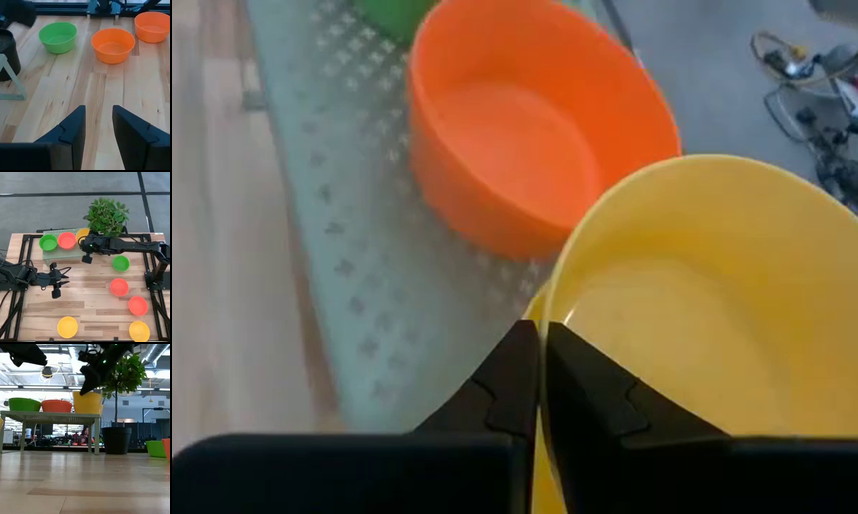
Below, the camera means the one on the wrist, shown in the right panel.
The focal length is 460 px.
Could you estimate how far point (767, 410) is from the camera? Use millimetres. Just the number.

150

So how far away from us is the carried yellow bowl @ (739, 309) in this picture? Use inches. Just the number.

6.3

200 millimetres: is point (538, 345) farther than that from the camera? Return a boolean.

False

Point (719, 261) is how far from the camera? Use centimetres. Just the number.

15.8

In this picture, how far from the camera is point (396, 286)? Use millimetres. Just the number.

176

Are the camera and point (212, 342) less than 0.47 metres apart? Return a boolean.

True

